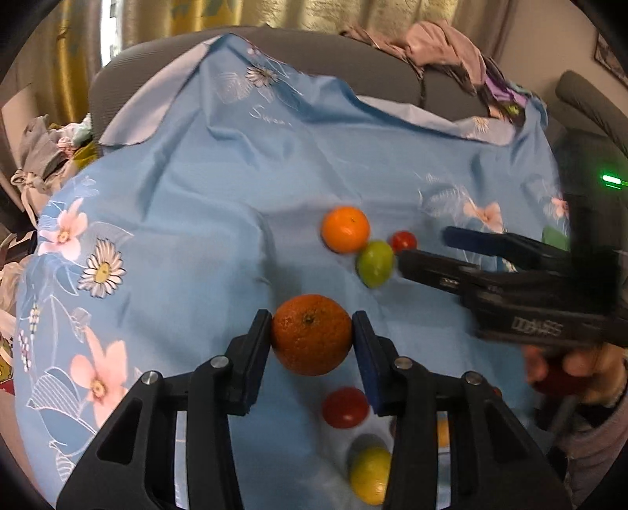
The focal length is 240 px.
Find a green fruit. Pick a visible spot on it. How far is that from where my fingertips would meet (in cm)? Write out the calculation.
Where the fingertips would meet: pixel (314, 319), depth: about 13.1 cm
Green fruit: pixel (376, 263), depth: about 20.1 cm
Ahead = object depth - fingertip depth = 20.1 - 13.1 = 7.0 cm
Right of the fingertips: about 5.3 cm
Down from the fingertips: about -2.9 cm
Total distance = sqrt(ahead^2 + right^2 + down^2) = sqrt(7.0^2 + 5.3^2 + (-2.9)^2) = 9.2 cm
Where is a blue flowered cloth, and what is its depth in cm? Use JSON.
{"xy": [190, 229], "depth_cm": 20.0}
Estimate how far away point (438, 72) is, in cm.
43.3
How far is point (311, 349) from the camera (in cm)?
9.8
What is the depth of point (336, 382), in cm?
15.9
